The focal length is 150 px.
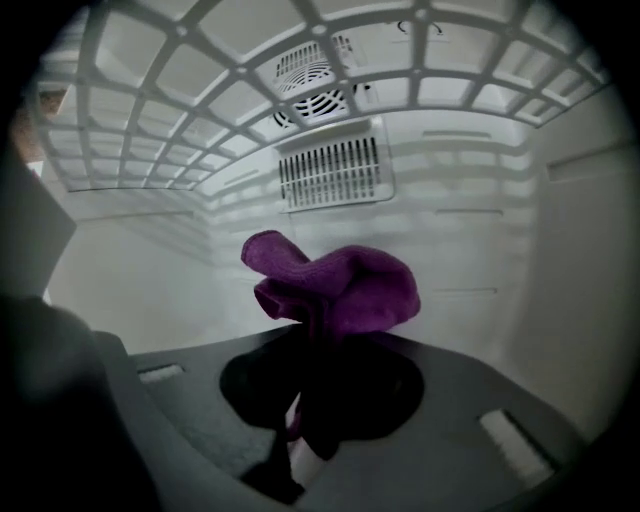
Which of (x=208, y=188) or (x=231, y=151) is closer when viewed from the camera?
(x=231, y=151)

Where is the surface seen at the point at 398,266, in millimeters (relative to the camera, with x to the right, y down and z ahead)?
(45, 8, 86)

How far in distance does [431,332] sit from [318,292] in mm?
102

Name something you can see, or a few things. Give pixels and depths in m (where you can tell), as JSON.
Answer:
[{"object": "back wall", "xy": [151, 271]}, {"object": "bunched purple cloth", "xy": [335, 285], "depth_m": 0.084}]

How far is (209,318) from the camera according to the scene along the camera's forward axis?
0.567 ft

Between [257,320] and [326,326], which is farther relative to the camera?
[257,320]

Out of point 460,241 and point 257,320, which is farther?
point 257,320

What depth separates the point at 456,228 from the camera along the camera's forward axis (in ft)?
0.280

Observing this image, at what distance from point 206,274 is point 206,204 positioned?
0.094m

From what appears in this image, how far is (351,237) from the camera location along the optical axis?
0.377ft

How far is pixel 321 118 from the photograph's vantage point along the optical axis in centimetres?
7.7

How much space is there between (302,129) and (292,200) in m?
0.058

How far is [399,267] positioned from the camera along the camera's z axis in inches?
3.39

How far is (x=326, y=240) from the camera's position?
123 mm

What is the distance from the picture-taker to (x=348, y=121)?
9.7cm

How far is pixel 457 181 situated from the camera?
3.12 inches

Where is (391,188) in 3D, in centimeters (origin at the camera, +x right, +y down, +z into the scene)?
(4.8, -4.6, 9.8)

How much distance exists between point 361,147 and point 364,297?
0.106 metres
